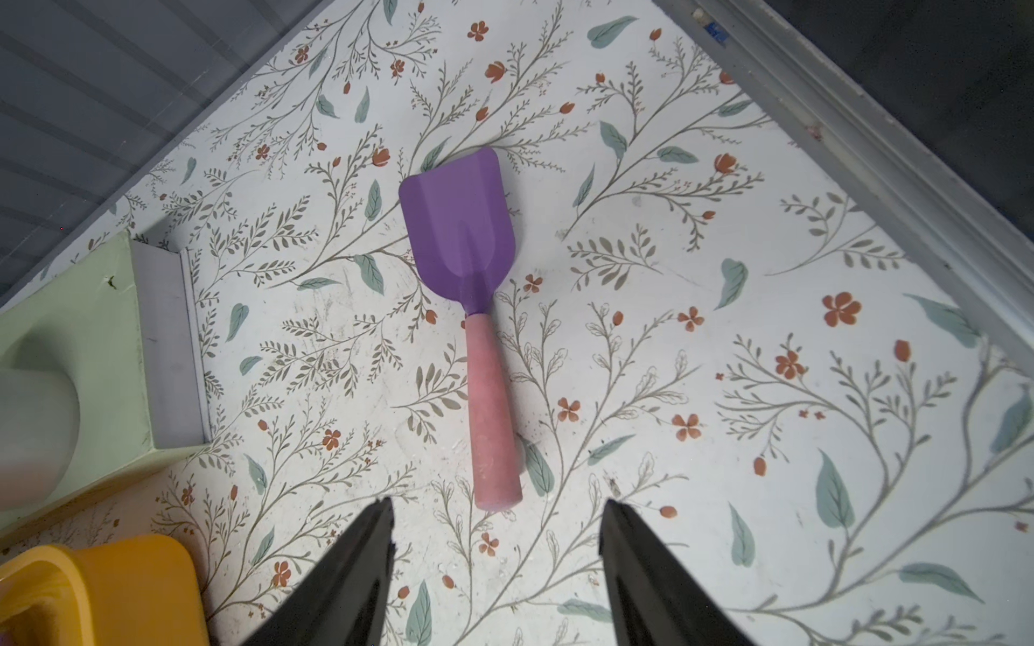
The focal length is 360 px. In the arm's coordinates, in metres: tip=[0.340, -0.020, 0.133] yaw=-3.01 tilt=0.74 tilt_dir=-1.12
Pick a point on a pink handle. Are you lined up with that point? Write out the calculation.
Pink handle: pixel (493, 447)
Spot straight below the gripper: (562, 462)
Gap right in the image ≈ -0.033 m
Gap up in the image ≈ 0.009 m
Image right, in the arm's axes = (cos(yaw), sin(yaw)) = (cos(-3.01), sin(-3.01)) = (-0.991, -0.131)
Image up, in the arm's axes = (-sin(yaw), cos(yaw)) = (0.131, -0.991)
Move = gap right × image right + gap up × image up = -0.033 × (-0.991, -0.131) + 0.009 × (0.131, -0.991) = (0.034, -0.005) m
Goal = tip + move = (0.340, -0.020) + (0.034, -0.005) = (0.374, -0.025) m
Distance to move = √(0.034² + (-0.005)²) = 0.034 m
Lined up (within 0.02 m)? 0.034 ≥ 0.02, so no
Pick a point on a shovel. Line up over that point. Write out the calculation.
Shovel: pixel (454, 200)
Spot straight below the gripper: (562, 462)
Gap right in the image ≈ -0.065 m
Gap up in the image ≈ 0.153 m
Image right, in the arm's axes = (cos(yaw), sin(yaw)) = (cos(-3.01), sin(-3.01)) = (-0.991, -0.131)
Image up, in the arm's axes = (-sin(yaw), cos(yaw)) = (0.131, -0.991)
Move = gap right × image right + gap up × image up = -0.065 × (-0.991, -0.131) + 0.153 × (0.131, -0.991) = (0.084, -0.143) m
Goal = tip + move = (0.340, -0.020) + (0.084, -0.143) = (0.424, -0.163) m
Distance to move = √(0.084² + (-0.143)²) = 0.166 m
Lined up already (within 0.02 m)? 0.166 ≥ 0.02, so no
